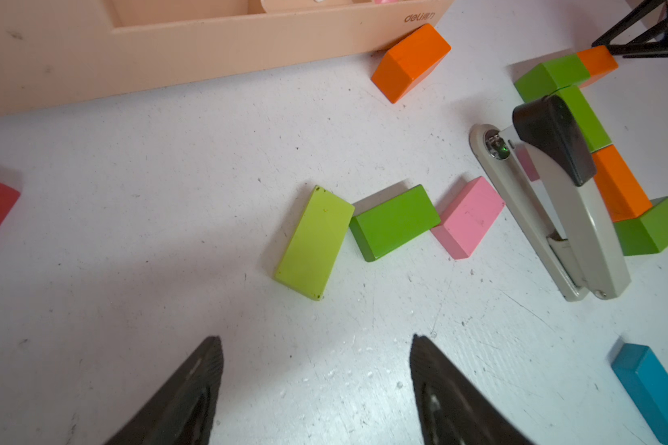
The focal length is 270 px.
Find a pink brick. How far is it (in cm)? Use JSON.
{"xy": [470, 216], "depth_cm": 19.5}
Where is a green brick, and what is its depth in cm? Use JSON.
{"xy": [400, 219], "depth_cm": 17.9}
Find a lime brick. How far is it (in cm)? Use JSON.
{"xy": [561, 73], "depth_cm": 25.6}
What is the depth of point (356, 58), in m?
0.230
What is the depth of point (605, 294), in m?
0.196
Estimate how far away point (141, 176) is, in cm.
15.7
